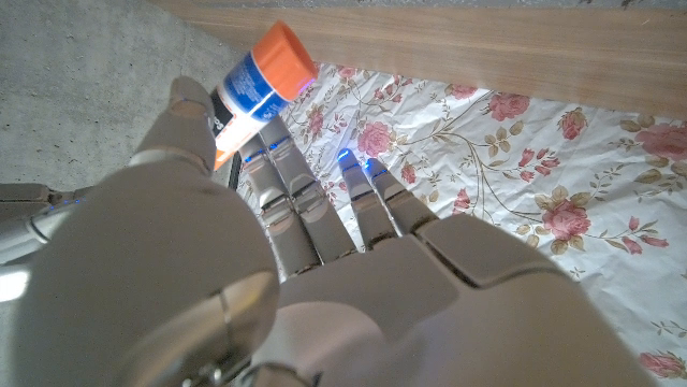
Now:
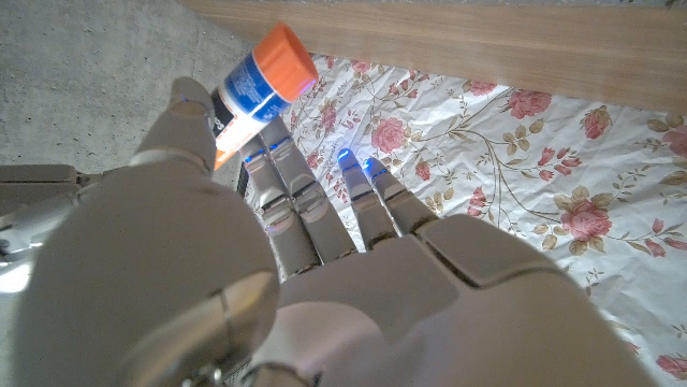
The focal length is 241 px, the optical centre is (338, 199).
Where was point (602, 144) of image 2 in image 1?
[579, 144]
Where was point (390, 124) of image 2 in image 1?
[375, 128]
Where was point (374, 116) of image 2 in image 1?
[360, 121]
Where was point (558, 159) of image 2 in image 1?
[538, 160]
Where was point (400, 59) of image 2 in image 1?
[385, 64]
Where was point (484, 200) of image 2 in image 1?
[468, 201]
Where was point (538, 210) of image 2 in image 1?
[520, 210]
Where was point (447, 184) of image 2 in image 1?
[432, 186]
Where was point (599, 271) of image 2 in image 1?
[580, 270]
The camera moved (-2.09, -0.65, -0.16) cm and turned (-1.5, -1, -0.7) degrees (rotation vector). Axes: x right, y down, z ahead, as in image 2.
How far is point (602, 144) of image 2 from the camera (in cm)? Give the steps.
In image 1: (579, 144)
Lens distortion: small
Without the rotation = (579, 144) rotated by (1.5, 1, 0.7) degrees = (590, 139)
Shift in x = 590 - 602 = -12 px
Pixels from centre = 590 - 338 = 252 px
Depth = (focal length * move right - pixels from centre * move ahead) / shift = (241 * (-2.09) - 252 * (-0.16)) / (-12) = (-503.69 - (-40.32)) / (-12) = -463.37 / (-12) = 38.6 cm
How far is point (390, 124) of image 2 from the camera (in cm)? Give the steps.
In image 1: (375, 128)
Lens distortion: small
Without the rotation = (375, 128) rotated by (1.5, 1, 0.7) degrees = (381, 121)
Shift in x = 381 - 390 = -9 px, too small to triangulate
Depth ~ 57.9 cm
